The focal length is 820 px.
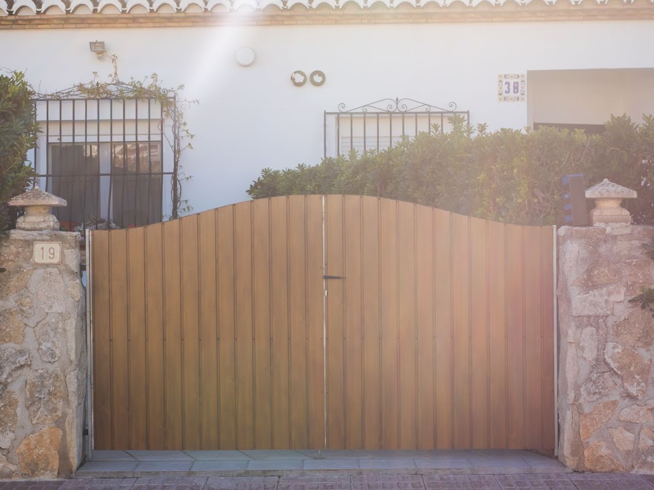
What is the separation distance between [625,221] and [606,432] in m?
1.45

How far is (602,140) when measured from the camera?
589 cm

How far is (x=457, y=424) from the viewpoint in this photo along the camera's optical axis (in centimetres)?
591

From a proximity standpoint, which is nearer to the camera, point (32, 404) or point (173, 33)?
point (32, 404)

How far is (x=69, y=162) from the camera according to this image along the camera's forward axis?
9443 millimetres

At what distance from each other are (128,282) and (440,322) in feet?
7.41

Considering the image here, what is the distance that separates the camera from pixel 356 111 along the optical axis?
30.8 ft

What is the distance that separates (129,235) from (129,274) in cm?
28

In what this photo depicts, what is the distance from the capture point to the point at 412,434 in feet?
19.4

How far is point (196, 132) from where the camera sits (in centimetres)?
936

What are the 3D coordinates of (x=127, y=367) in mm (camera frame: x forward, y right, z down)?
(5834, -1436, 884)

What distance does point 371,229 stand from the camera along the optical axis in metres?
5.88

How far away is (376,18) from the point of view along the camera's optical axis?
9.33 m

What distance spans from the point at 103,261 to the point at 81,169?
3.96 m

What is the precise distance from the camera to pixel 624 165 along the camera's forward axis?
19.3ft

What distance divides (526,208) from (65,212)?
557 cm

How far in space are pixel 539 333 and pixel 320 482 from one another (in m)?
1.88

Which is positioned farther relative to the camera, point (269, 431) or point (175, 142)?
point (175, 142)

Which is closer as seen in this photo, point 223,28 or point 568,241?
point 568,241

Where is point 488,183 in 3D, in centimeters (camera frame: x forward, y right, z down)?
(617, 121, -47)

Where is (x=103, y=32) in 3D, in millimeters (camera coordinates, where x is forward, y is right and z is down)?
(9287, -2573, -2456)
